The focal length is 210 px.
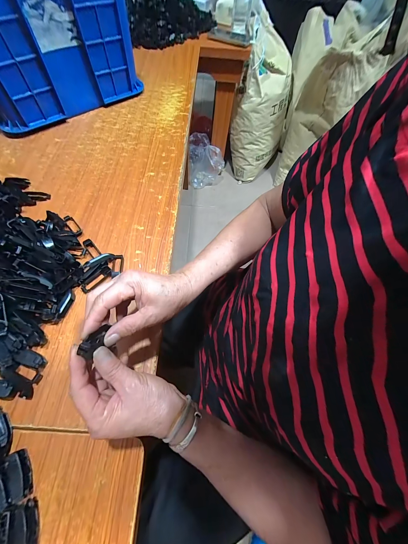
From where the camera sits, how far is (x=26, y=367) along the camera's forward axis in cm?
30.3

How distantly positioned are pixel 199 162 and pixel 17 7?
0.874 m

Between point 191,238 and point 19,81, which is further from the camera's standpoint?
point 191,238

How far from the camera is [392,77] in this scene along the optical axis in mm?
181

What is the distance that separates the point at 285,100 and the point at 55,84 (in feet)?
3.286

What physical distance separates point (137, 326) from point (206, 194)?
1127 millimetres

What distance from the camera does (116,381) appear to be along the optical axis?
232mm

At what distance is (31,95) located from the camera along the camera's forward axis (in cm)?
48.1

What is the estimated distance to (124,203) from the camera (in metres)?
0.454

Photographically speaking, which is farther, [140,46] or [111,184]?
[140,46]

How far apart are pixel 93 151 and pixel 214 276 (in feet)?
1.531

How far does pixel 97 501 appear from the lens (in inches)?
9.84

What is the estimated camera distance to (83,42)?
47.9cm

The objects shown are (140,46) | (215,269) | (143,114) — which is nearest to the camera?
(215,269)

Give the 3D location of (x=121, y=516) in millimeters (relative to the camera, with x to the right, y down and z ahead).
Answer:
(-95, 281, 247)

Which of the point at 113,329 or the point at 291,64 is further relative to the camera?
the point at 291,64

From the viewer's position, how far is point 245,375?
0.941 feet

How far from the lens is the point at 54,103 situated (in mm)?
524

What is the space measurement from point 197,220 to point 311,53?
0.944 metres

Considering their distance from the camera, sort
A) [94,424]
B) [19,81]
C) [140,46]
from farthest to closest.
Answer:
1. [140,46]
2. [19,81]
3. [94,424]

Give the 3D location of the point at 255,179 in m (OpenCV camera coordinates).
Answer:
(0.305, -0.558, 1.295)

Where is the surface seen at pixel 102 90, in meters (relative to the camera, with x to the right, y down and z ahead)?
(-0.273, -0.486, 0.568)
